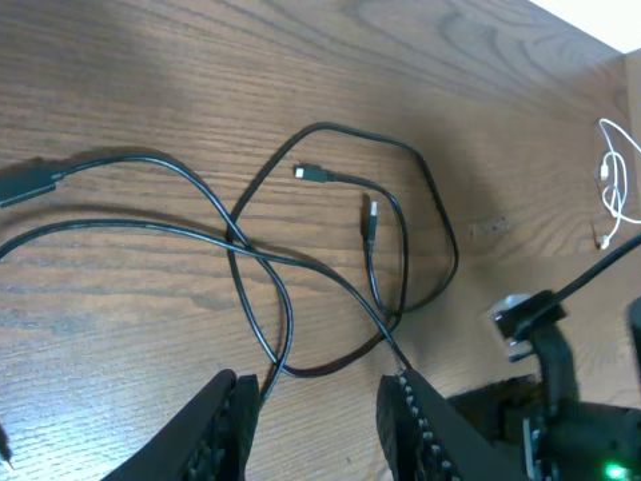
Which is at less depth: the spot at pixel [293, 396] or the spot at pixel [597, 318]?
spot at pixel [293, 396]
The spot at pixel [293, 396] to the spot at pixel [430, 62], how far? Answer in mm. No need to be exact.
351
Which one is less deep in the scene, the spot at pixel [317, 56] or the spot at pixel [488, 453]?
spot at pixel [488, 453]
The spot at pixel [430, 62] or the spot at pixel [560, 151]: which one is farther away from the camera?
spot at pixel [560, 151]
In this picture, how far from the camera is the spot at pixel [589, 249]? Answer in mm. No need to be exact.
649
